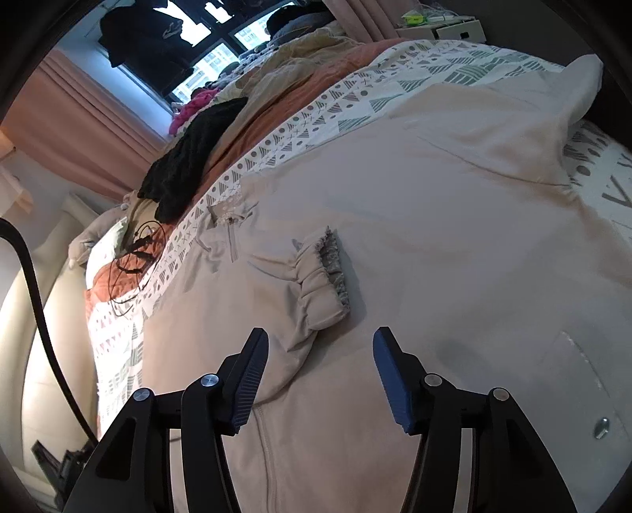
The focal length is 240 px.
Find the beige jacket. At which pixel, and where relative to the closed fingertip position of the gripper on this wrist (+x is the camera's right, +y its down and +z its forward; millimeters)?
[395, 220], offset (68, -83, 82)

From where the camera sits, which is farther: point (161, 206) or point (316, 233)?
point (161, 206)

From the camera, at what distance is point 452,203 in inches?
7.18

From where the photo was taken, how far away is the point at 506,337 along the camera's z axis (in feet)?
0.37

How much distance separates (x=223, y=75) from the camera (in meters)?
1.23

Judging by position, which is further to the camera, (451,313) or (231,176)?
(231,176)

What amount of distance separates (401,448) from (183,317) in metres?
0.37

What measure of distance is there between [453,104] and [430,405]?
37.6 centimetres

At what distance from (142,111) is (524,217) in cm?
181.7

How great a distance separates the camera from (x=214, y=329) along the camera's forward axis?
286 mm

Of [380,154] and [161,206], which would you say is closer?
[380,154]

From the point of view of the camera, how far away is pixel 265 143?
0.52 metres

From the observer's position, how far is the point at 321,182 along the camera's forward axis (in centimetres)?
31.6

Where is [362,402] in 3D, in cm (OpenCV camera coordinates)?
(2.9, 8.9, 14.7)

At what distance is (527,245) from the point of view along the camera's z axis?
127mm

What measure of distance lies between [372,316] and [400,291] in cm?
2.8

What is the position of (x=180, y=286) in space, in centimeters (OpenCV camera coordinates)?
(-27.1, 2.8, 41.9)

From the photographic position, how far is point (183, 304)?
1.235ft
